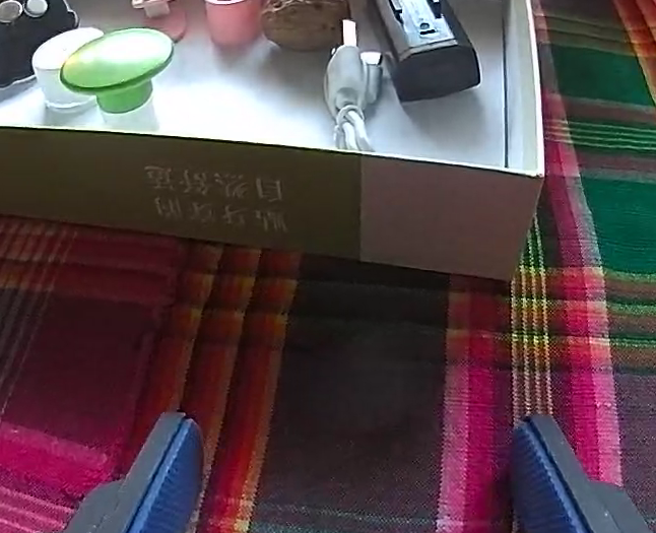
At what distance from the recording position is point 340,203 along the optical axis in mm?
136

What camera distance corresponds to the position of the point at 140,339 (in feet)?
0.467

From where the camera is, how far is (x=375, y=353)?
0.138 meters

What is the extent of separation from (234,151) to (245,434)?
0.059 metres

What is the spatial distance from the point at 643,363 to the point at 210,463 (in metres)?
0.100

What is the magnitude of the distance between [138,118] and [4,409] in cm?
10.2

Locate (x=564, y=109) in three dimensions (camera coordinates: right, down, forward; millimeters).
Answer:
(77, -52, 191)

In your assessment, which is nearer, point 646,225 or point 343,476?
point 343,476

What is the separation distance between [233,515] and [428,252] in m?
0.072

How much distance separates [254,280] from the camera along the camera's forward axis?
0.152 metres

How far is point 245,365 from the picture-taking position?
138 mm

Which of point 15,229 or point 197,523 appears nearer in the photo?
point 197,523

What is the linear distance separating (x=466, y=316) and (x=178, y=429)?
0.071m

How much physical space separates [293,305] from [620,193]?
3.89 inches

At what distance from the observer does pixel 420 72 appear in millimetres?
182

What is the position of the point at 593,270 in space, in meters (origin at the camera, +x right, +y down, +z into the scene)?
(0.067, 0.001, 0.149)

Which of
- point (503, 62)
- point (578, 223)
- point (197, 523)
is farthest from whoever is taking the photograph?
point (503, 62)

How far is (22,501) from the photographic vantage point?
11.8 centimetres

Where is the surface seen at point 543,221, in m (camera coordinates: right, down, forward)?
(0.057, -0.012, 0.160)

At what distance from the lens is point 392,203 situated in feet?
0.437

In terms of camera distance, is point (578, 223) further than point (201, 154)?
Yes

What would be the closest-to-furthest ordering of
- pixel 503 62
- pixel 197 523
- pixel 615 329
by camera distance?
pixel 197 523
pixel 615 329
pixel 503 62

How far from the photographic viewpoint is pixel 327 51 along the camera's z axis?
209mm
